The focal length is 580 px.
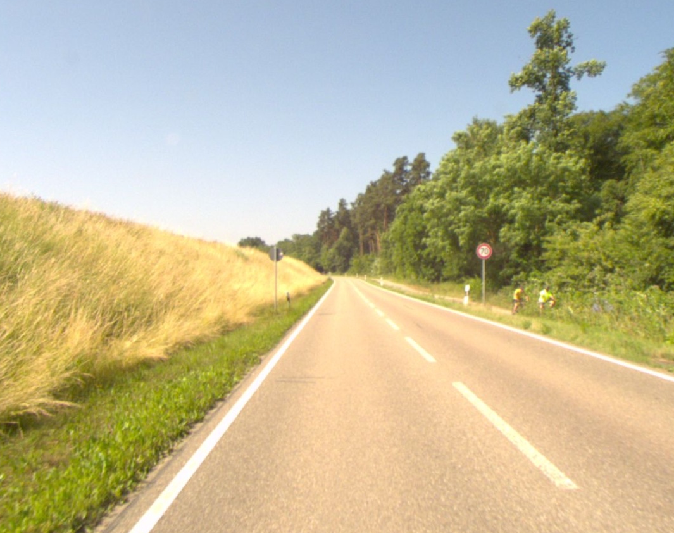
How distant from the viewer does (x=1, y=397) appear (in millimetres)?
6147

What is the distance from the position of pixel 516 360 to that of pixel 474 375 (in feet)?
5.47

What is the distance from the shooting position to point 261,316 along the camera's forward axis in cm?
2432

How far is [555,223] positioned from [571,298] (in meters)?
7.10

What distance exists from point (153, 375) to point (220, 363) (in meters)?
1.16

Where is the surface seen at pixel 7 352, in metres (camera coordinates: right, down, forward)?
(-4.42, 1.17, 7.83)

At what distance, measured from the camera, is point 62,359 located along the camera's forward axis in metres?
7.89

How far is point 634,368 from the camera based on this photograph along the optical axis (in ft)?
29.9

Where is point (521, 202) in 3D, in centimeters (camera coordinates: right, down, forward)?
(1137, -386, 3513)

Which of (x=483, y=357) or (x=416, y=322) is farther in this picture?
(x=416, y=322)

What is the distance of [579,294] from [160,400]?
26411 mm

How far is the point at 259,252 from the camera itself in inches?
2416

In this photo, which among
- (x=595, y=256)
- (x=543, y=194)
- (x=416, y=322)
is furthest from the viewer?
(x=543, y=194)

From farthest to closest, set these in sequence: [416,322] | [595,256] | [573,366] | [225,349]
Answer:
[595,256]
[416,322]
[225,349]
[573,366]

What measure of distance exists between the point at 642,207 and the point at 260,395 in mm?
29902

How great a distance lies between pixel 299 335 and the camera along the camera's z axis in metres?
16.6

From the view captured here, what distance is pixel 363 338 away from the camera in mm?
14787

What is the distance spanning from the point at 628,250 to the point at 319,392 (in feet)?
82.7

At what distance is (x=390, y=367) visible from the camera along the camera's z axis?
33.3ft

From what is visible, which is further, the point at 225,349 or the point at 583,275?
the point at 583,275

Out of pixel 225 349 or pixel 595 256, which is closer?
pixel 225 349

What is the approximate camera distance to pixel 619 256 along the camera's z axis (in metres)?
29.8

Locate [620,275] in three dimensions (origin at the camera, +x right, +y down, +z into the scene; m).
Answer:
(14.65, 0.49, 29.33)
